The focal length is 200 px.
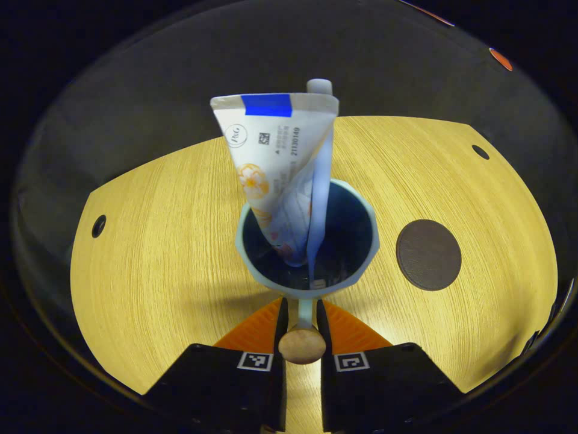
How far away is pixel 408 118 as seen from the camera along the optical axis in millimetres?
308

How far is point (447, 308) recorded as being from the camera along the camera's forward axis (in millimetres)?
154

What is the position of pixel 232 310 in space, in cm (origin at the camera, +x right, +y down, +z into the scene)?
(-6.2, 11.3, 17.8)

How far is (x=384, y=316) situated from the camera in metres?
0.169

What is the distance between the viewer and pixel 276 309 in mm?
116

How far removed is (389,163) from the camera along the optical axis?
25.9 cm

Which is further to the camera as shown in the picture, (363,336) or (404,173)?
(404,173)

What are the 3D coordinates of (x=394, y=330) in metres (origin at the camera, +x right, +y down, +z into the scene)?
(0.118, 0.146, 0.158)

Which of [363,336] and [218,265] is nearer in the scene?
[363,336]

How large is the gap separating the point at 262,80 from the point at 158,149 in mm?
244

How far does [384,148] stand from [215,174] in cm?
27.4

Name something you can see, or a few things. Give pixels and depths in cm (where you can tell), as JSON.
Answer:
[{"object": "cup", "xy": [350, 241]}, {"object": "coaster", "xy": [428, 255], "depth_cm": 19.2}]

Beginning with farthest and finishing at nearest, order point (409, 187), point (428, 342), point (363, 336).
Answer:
1. point (409, 187)
2. point (428, 342)
3. point (363, 336)

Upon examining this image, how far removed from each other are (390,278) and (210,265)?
0.680 feet

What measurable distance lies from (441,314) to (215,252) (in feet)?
0.964

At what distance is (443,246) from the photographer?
0.631ft

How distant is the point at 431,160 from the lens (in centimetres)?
25.4

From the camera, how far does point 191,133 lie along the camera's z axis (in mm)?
286
